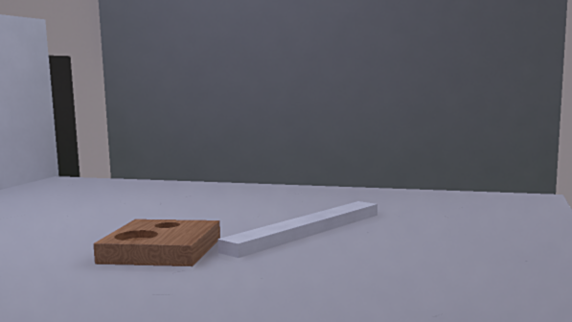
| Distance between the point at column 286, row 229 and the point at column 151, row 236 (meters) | 0.142 m |
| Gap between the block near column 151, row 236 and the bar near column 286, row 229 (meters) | 0.012 m |
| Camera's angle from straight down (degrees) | 82 deg |
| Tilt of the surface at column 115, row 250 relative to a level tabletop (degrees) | 90 deg |
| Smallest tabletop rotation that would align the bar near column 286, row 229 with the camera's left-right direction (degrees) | 48 deg |
